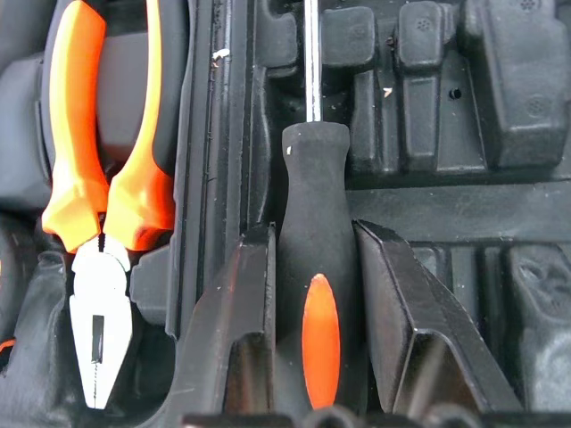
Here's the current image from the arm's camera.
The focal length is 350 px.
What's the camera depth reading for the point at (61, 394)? 10.5 centimeters
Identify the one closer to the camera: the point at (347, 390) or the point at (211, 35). the point at (347, 390)
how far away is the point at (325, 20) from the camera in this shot 10.3 centimeters
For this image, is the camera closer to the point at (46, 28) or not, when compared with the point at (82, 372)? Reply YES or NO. NO
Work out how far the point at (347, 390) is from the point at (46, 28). 16.0 centimeters
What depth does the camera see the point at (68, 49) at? 12.1 centimeters
